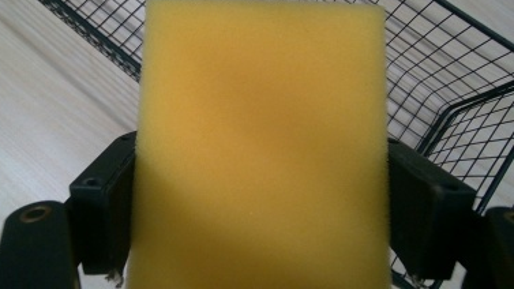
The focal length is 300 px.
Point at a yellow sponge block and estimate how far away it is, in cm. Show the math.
Position in the image: (259, 210)
Edges: (137, 143), (386, 143)
Size in pixels = 386 − 137 = 249 px
Physical size ≈ 6.5 cm
Depth = focal length × physical size ÷ size in pixels = 300 × 6.5 ÷ 249 = 7.8 cm
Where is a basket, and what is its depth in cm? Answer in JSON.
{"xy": [462, 85], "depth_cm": 23.8}
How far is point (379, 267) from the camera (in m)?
0.07
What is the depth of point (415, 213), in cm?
6.9
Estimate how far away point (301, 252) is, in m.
0.07
